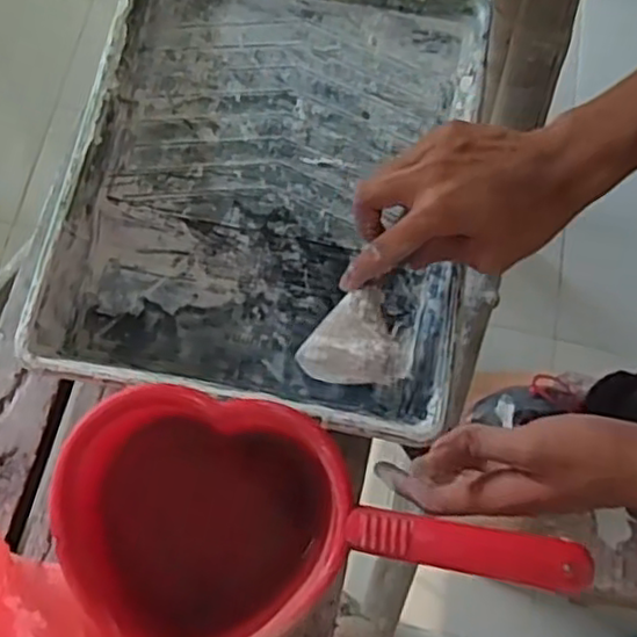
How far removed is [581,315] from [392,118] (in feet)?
3.97

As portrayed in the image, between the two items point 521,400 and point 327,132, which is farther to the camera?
point 521,400

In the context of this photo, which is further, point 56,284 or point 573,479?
point 56,284

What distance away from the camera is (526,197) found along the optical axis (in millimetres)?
427

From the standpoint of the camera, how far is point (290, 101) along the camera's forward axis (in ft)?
1.82

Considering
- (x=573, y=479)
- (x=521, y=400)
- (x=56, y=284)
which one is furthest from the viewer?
(x=521, y=400)

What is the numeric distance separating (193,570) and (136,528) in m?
0.05

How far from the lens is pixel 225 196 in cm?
54.7

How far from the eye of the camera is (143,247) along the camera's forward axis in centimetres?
55.4

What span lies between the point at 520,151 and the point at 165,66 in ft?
0.93

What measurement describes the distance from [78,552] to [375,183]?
0.27m

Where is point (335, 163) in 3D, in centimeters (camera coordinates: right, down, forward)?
(1.3, -12.1, 55.3)

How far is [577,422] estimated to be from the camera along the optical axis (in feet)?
1.42

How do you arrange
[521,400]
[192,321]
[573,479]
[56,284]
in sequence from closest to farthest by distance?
[573,479] → [56,284] → [192,321] → [521,400]

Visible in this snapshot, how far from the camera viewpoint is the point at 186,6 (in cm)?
55.8

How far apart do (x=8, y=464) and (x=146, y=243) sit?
182 mm

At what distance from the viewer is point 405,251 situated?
0.46 meters

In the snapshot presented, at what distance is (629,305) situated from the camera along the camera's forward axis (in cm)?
165.5

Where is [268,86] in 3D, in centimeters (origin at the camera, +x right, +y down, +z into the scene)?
(-3.9, -18.3, 55.4)

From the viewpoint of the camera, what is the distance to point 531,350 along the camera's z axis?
5.315ft

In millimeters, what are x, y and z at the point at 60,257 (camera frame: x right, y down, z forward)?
(-176, -45, 499)

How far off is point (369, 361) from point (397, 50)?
0.25 m

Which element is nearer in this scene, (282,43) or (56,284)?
(56,284)
